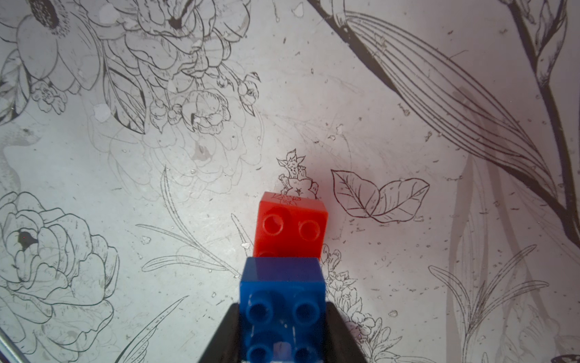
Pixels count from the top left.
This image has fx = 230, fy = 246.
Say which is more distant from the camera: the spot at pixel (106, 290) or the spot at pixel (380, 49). the spot at pixel (106, 290)
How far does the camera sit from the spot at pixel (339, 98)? around 5.9 inches
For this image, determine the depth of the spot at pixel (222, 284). around 6.8 inches
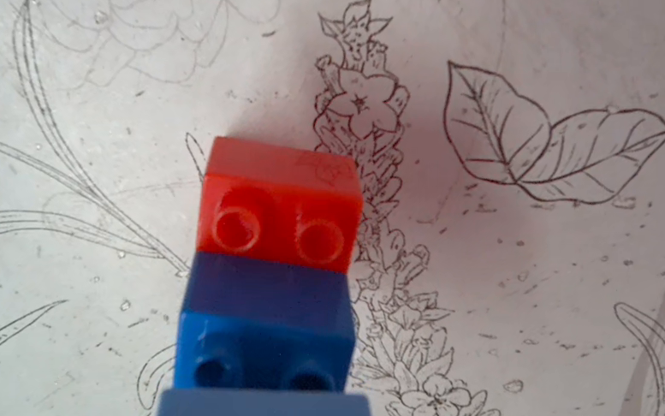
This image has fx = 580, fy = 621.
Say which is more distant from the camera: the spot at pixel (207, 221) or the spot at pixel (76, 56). the spot at pixel (76, 56)
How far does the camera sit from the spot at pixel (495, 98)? around 6.6 inches
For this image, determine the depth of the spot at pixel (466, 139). around 6.8 inches
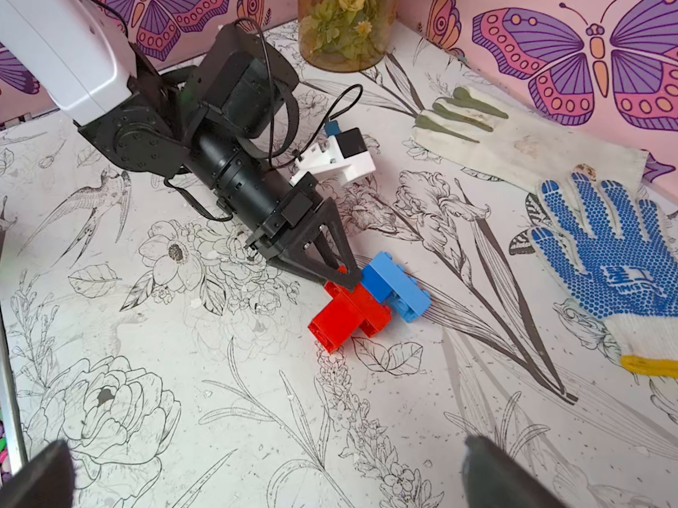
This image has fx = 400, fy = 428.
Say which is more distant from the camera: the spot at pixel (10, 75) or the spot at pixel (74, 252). the spot at pixel (10, 75)
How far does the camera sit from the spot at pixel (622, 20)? around 20.6 inches
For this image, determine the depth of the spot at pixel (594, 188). around 20.4 inches
